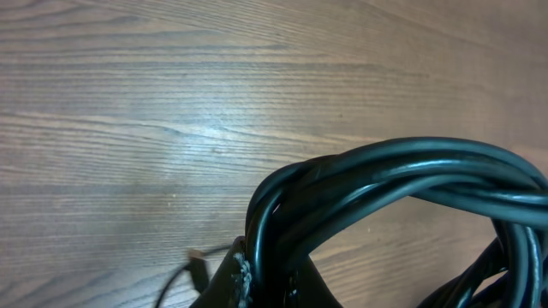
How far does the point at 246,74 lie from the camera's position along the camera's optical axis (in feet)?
1.182

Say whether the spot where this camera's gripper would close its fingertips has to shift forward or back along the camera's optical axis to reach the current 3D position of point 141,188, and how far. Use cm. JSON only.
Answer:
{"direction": "forward", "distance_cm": 21.3}

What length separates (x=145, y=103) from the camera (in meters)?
0.314

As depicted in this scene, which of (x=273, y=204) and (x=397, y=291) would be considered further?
(x=397, y=291)

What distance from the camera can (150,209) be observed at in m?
0.310

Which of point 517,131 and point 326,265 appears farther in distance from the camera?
point 517,131

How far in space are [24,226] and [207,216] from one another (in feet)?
0.576

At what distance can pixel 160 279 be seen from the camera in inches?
12.23

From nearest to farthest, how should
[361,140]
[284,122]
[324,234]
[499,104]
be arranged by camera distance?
[324,234] → [284,122] → [361,140] → [499,104]

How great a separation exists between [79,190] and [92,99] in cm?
9.7

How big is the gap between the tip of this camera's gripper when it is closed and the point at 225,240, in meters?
0.262

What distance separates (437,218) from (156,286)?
1.470ft

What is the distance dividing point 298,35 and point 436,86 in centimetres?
27.9

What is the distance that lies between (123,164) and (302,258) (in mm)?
285

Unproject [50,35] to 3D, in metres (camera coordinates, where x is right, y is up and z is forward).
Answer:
(-0.230, 0.122, 0.283)

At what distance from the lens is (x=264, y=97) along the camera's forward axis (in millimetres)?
369

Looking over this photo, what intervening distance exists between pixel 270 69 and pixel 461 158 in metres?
0.327

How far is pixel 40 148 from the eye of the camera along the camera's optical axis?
27.5 centimetres

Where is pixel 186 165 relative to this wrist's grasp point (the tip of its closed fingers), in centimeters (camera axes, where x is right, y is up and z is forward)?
(-10.3, 2.1, 23.2)

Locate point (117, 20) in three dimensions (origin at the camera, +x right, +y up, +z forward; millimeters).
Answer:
(-175, 150, 307)

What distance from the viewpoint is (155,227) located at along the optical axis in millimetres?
312

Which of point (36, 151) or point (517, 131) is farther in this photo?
point (517, 131)

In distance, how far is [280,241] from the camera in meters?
0.080

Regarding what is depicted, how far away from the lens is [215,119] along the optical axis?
1.124 ft

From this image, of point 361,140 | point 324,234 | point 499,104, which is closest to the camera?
point 324,234

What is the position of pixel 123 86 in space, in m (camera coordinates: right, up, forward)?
(-0.167, 0.075, 0.306)

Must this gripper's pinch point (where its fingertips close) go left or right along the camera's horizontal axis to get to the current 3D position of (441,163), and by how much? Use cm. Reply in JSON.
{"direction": "right", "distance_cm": 4.4}
